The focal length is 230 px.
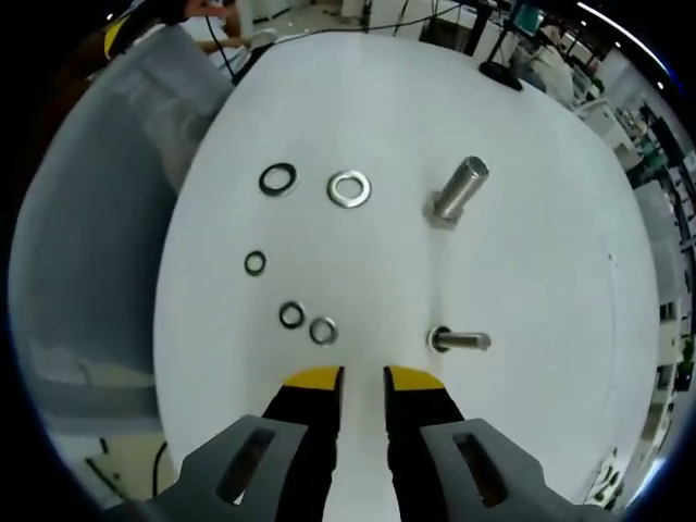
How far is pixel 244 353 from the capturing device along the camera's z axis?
0.14m

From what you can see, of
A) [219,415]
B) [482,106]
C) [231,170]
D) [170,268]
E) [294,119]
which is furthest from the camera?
[482,106]

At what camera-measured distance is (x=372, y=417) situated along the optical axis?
0.14 m

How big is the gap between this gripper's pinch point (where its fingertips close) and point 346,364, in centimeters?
2.5

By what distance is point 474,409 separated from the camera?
0.14 meters

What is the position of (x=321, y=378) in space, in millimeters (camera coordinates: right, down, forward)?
(-15, 49, 91)

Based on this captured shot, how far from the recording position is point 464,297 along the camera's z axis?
0.16m

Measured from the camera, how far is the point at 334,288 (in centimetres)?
16.1

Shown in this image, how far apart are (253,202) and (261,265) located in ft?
0.19

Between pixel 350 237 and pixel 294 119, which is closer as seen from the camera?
pixel 350 237

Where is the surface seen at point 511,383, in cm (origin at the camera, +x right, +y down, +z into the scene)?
(13.5, 10.2, 14.7)

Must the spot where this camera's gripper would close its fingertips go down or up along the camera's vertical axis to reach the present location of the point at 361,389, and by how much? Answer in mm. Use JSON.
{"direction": "down", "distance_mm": 24}

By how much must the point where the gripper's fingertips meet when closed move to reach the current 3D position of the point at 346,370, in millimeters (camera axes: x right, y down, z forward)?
(-10, 10, 21)

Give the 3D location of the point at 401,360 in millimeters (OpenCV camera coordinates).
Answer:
(32, 66, 150)

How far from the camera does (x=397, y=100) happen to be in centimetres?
22.2

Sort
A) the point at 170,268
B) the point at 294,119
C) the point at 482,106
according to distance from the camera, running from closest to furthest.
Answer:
the point at 170,268 < the point at 294,119 < the point at 482,106

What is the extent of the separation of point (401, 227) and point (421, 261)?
1.20 inches

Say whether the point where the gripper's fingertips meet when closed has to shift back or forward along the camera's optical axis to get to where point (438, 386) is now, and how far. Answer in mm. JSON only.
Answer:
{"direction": "back", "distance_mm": 40}

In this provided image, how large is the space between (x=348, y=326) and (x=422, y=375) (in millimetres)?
70

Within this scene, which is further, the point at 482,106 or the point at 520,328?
the point at 482,106

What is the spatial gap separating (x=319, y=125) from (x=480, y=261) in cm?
20.1

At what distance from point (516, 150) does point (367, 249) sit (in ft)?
0.82

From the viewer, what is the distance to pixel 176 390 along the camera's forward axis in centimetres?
12.9

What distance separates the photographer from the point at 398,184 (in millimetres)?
187

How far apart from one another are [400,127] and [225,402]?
29.9 cm

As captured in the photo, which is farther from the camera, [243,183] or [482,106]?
[482,106]

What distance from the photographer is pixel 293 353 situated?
0.483 feet
